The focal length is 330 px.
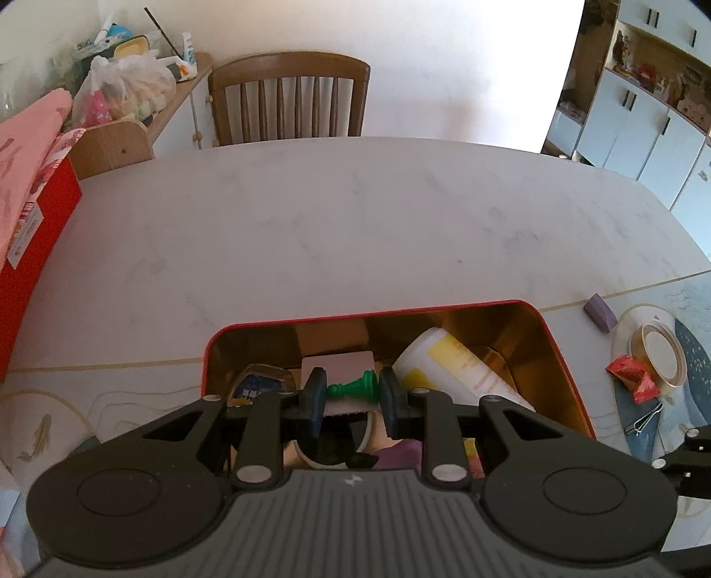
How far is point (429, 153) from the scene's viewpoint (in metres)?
0.41

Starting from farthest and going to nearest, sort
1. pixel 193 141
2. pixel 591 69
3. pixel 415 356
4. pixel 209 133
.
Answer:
pixel 591 69 > pixel 209 133 > pixel 193 141 > pixel 415 356

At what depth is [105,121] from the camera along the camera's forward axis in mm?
338

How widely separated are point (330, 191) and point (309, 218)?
50 mm

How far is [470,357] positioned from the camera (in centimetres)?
16.4

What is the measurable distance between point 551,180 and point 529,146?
3.300 feet

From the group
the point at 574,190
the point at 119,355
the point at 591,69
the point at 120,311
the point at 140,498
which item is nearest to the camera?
the point at 140,498

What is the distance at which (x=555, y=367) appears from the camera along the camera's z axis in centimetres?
15.6

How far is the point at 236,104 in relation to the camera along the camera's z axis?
79.6 cm

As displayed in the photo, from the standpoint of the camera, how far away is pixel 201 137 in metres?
0.62

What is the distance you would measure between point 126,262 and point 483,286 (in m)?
0.32

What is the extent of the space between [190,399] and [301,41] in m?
0.98

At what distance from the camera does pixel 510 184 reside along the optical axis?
14.97 inches

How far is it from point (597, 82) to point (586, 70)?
0.30 metres

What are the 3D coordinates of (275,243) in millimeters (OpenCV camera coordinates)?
(-65, -46, 279)

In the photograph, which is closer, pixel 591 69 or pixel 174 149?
pixel 174 149

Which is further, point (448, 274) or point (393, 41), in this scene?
point (393, 41)

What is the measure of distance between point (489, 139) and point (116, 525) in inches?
55.13

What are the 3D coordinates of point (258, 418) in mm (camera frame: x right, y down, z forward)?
(-26, 33, 85)

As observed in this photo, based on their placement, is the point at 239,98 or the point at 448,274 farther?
the point at 239,98

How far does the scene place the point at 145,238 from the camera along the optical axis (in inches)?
10.85

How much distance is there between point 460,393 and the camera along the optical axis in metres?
0.15

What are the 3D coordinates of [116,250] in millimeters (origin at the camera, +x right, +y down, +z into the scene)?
(-230, -45, 264)
